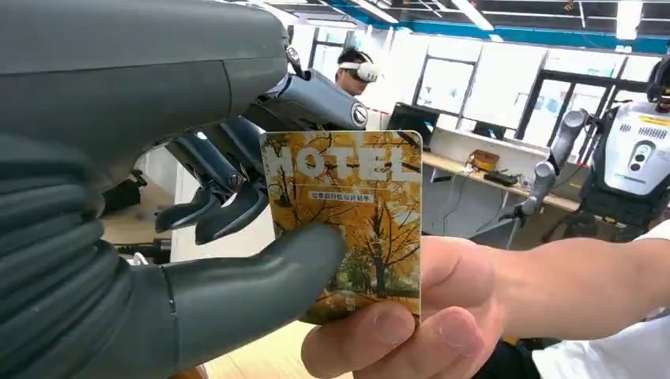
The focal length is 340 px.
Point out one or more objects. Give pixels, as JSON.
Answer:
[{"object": "card", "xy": [345, 217]}]

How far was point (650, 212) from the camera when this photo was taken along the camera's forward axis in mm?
1379

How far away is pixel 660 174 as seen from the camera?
132.6 cm

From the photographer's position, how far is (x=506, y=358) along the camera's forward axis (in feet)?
2.390

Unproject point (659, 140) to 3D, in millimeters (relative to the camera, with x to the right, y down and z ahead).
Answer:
(1259, -200, 1317)

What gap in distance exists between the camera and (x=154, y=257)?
58.0 centimetres

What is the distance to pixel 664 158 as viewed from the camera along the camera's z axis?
131.7 cm

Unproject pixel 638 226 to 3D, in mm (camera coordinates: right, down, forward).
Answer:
(1251, 143, 1395)

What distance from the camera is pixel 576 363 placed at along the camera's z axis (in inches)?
26.91

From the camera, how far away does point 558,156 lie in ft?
5.421

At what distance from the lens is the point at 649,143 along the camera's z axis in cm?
133.5
